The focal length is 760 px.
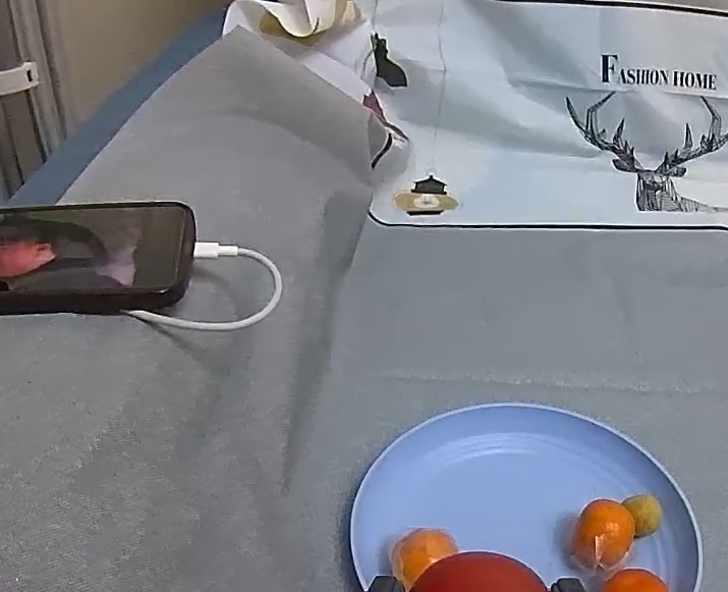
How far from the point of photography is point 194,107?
18.75 inches

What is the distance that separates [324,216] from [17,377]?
10.31 inches

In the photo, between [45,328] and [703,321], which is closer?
[45,328]

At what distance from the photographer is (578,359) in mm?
535

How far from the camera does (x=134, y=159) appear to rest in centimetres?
43.5

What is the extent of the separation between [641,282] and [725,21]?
29.9 cm

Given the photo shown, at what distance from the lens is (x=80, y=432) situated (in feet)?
0.96

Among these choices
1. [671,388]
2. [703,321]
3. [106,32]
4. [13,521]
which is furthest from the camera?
[106,32]

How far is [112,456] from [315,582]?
0.451ft

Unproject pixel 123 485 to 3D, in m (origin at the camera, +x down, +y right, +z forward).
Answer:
(0.073, -0.099, 0.291)

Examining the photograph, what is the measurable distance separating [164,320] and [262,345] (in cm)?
8.7

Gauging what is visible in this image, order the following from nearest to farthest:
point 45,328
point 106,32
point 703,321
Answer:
point 45,328 → point 703,321 → point 106,32

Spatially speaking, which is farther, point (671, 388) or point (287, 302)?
point (671, 388)

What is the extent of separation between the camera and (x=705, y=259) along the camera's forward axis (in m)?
0.62

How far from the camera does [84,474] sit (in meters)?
0.28

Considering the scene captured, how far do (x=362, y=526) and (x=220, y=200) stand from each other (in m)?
0.20

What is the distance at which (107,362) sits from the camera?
322 mm

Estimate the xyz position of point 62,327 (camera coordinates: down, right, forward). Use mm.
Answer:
(10, -138, 328)

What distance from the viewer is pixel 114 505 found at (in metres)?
0.28

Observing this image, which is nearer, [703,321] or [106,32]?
[703,321]

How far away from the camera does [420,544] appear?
0.37 meters

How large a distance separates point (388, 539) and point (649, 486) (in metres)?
0.16

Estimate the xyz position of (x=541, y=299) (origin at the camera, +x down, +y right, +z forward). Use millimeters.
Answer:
(1, 140, 591)
